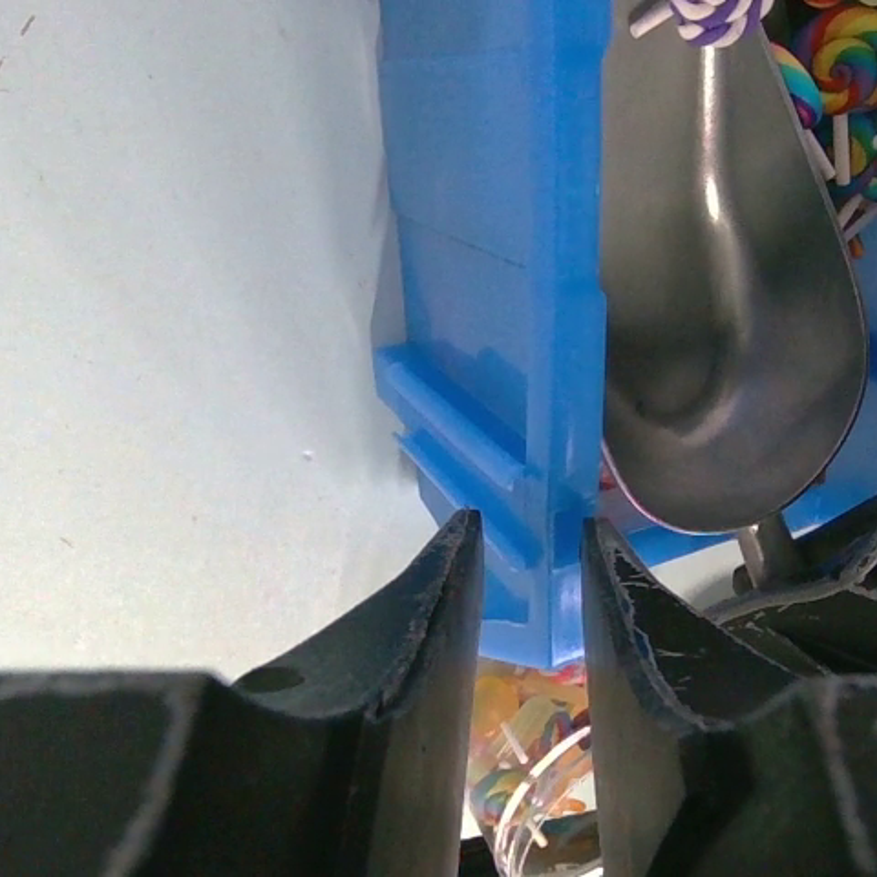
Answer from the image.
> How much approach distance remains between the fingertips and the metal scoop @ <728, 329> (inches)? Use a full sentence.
Ignoring sideways offset, the metal scoop @ <728, 329> is ahead of the fingertips along the gripper's pointing direction by 3.6 inches.
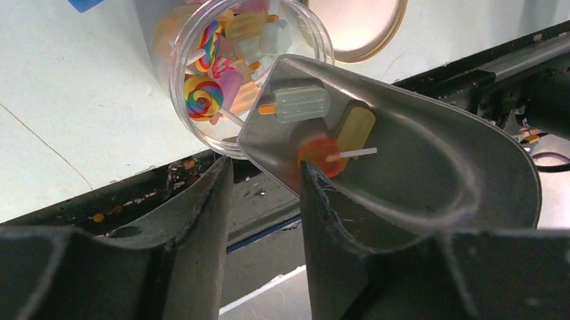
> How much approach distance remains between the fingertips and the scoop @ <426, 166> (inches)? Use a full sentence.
Ignoring sideways offset, the scoop @ <426, 166> is ahead of the fingertips along the gripper's pointing direction by 0.6 inches.
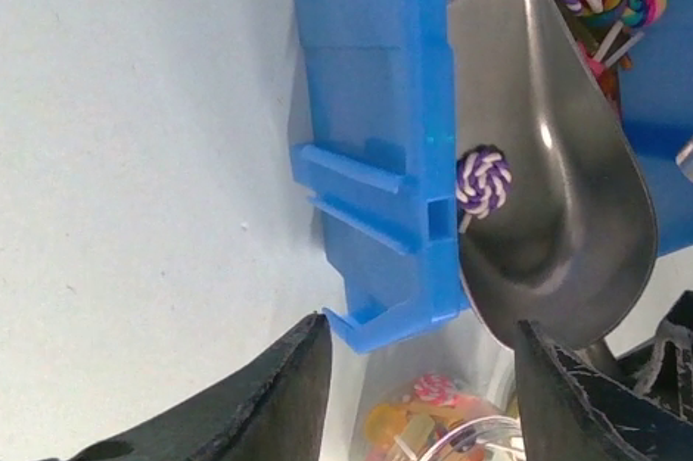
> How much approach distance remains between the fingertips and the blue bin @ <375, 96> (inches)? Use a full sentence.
Ignoring sideways offset, the blue bin @ <375, 96> is ahead of the fingertips along the gripper's pointing direction by 3.2 inches.
